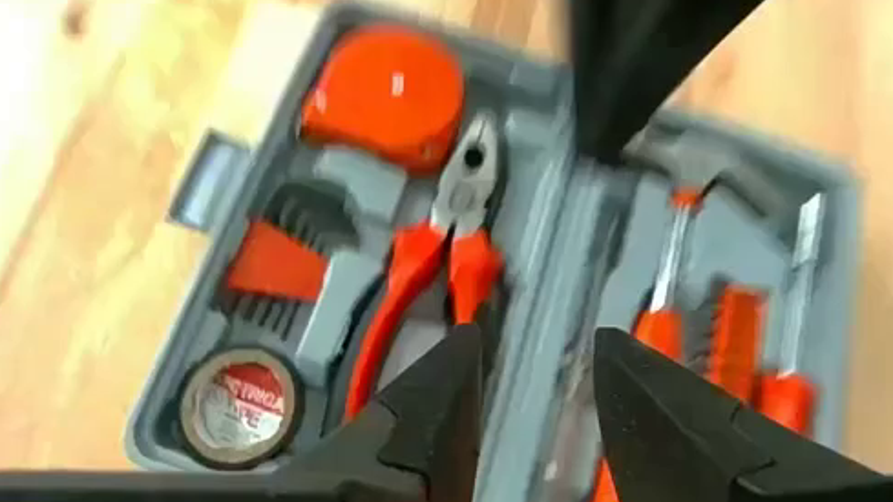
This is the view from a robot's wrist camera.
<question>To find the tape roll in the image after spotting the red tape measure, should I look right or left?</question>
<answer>left</answer>
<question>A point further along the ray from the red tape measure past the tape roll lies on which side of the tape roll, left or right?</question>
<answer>left</answer>
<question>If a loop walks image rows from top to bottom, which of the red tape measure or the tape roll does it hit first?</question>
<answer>the red tape measure</answer>
